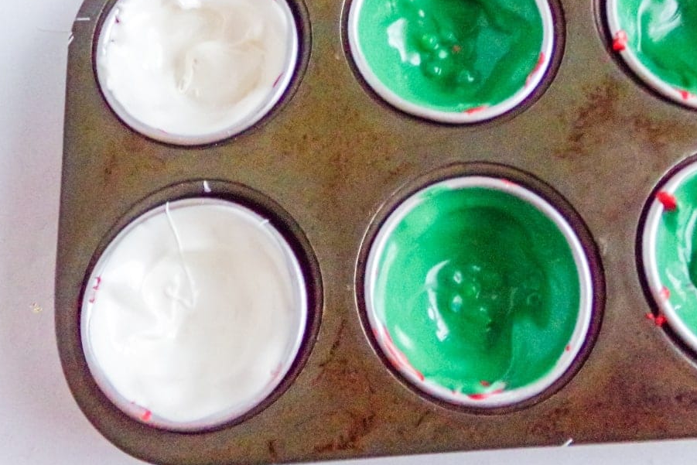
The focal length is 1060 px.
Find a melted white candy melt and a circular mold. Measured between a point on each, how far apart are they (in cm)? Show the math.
Melted white candy melt: at (195, 314), depth: about 30.7 cm
Circular mold: at (478, 292), depth: about 31.5 cm
Difference across the image: about 8.3 cm
Depth difference = 31.5 - 30.7 = 0.8 cm
Straight-line distance = sqrt(difference across the image^2 + depth difference^2) = sqrt(8.3^2 + 0.8^2) = 8.3 cm
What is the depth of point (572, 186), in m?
0.300
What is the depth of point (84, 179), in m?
0.303
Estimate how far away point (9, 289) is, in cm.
31.5
